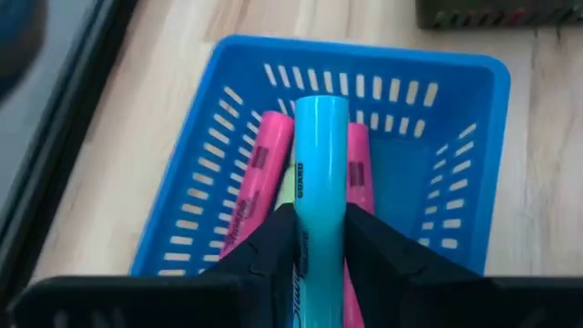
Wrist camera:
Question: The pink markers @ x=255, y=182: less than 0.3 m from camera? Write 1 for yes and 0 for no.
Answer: 1

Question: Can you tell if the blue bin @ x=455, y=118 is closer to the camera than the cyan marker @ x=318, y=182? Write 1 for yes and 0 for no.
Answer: 0

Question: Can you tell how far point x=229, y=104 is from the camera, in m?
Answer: 0.136

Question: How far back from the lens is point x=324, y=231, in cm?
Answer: 8.9

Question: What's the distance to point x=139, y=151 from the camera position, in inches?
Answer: 7.7

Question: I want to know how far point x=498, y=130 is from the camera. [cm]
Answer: 9.2

